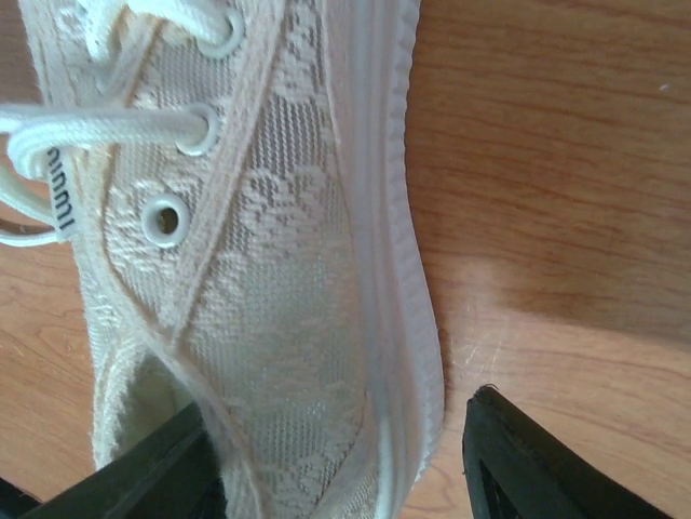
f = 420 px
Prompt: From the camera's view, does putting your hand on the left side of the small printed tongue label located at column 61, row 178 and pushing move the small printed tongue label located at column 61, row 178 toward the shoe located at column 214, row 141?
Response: Yes.

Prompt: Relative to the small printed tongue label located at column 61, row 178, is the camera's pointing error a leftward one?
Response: No.

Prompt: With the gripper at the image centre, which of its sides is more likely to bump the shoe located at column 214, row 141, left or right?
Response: Left.

